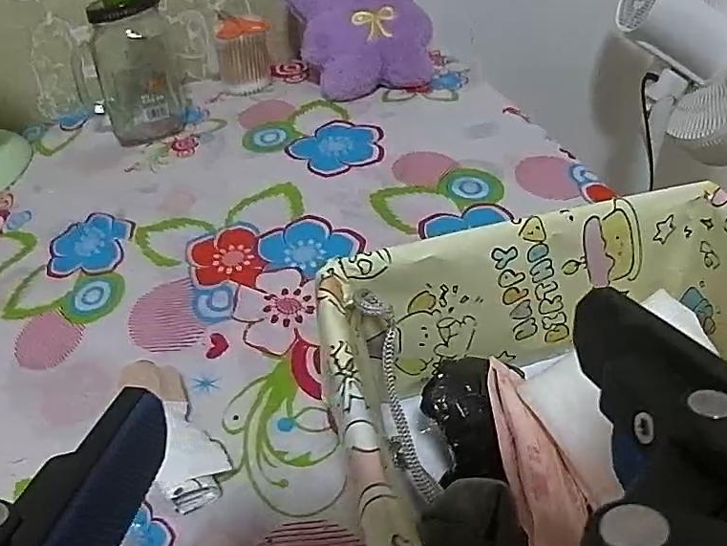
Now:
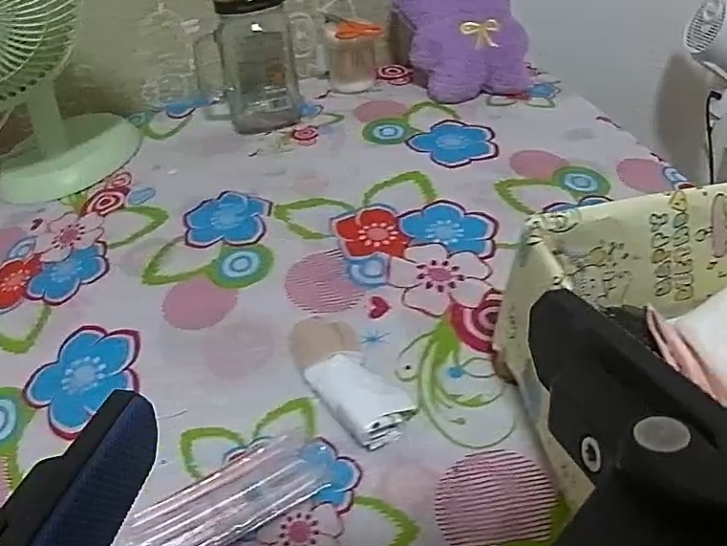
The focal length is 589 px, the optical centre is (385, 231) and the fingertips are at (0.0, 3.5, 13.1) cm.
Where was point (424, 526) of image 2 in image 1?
out of view
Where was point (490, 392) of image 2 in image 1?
[321, 449]
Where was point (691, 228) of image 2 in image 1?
[555, 260]
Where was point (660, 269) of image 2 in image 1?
[517, 309]
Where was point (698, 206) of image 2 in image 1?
[563, 233]
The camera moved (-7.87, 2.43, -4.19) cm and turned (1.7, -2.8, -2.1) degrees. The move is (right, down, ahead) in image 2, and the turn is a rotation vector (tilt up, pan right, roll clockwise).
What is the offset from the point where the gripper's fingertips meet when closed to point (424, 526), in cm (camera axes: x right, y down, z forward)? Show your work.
In image 1: out of view, so can't triangulate
Estimated depth ≈ 24.6 cm
Right of the camera ≈ 1.8 cm
Down from the camera ≈ 13.5 cm
From the fingertips = (right, down, depth) - fingertips = (1.8, 13.5, 24.6) - (0.0, 3.5, 13.1) = (1.8, 10.0, 11.5) cm
Is that point where the fingertips would close? no
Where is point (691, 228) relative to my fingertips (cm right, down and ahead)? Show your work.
In image 1: (555, 260)
Lens distortion: too large to triangulate
Estimated depth ≈ 28.5 cm
Right of the camera ≈ 16.3 cm
Down from the camera ≈ -0.2 cm
From the fingertips = (right, down, depth) - fingertips = (16.3, -0.2, 28.5) - (0.0, 3.5, 13.1) = (16.3, -3.7, 15.4) cm
Is that point where the fingertips would close? no
